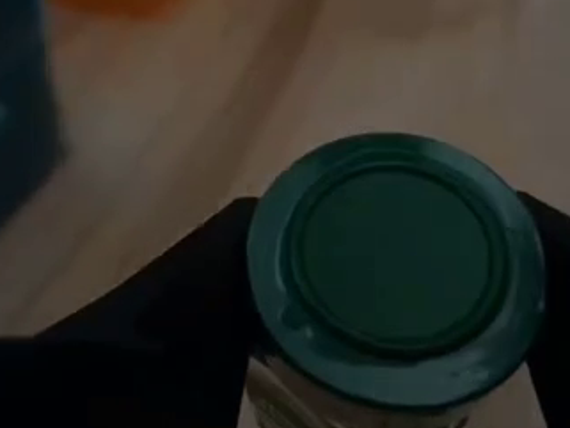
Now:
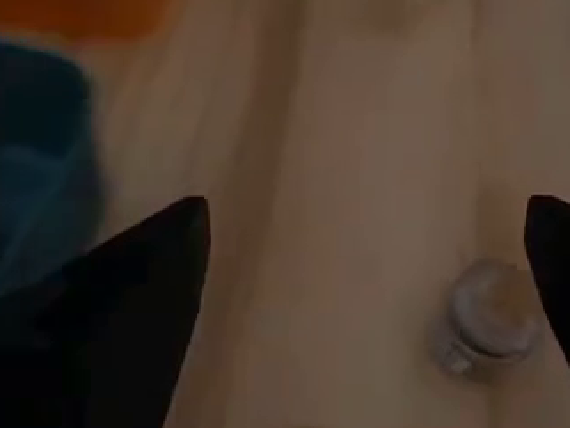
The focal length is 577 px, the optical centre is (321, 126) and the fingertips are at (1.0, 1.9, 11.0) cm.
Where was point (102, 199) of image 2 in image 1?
[53, 163]
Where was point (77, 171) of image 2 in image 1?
[4, 80]
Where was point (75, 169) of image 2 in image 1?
[1, 78]
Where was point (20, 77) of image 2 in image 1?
out of view
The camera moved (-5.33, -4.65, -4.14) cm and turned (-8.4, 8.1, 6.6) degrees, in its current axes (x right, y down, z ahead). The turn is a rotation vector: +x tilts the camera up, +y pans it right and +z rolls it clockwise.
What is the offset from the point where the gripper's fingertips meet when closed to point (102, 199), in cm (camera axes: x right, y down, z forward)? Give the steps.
Match in image 1: (53, 163)
Lens distortion: small
With the camera's turn undone = (53, 163) rotated by (8.4, -8.1, -6.6) degrees = (-51, 116)
Shift in x = -51 − 102 = -153 px
Pixels from centre = -51 − 321 = -372 px
Depth = (focal length × move right − pixels from centre × move ahead) ÷ shift = (577 × (-5.33) − (-372) × (-4.14)) ÷ (-153) = (-3075.41 − 1540.08) ÷ (-153) = -4615.49 ÷ (-153) = 30.2 cm
Right of the camera ≈ -11.6 cm
Down from the camera ≈ 3.9 cm
Offset = (right, down, depth) − fingertips = (-11.6, 3.9, 30.2) − (1.0, 1.9, 11.0) = (-12.6, 2.0, 19.2) cm
Between the fingers? no
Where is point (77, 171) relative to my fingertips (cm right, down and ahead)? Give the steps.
Match in image 1: (4, 80)
Lens distortion: small
With the camera's turn undone = (4, 80) rotated by (8.4, -8.1, -6.6) degrees = (-129, 31)
Shift in x = -129 − 77 = -206 px
Pixels from centre = -129 − 321 = -450 px
Depth = (focal length × move right − pixels from centre × move ahead) ÷ shift = (577 × (-5.33) − (-450) × (-4.14)) ÷ (-206) = (-3075.41 − 1863) ÷ (-206) = -4938.41 ÷ (-206) = 24.0 cm
Right of the camera = (x − centre x) × depth ÷ focal length = (77 − 321) × 24.0 ÷ 577 = -10.1 cm
Down from the camera = (y − centre y) × depth ÷ focal length = (171 − 126) × 24.0 ÷ 577 = 1.9 cm
Offset = (right, down, depth) − fingertips = (-10.1, 1.9, 24.0) − (1.0, 1.9, 11.0) = (-11.1, 0.0, 13.0) cm
Between the fingers? no
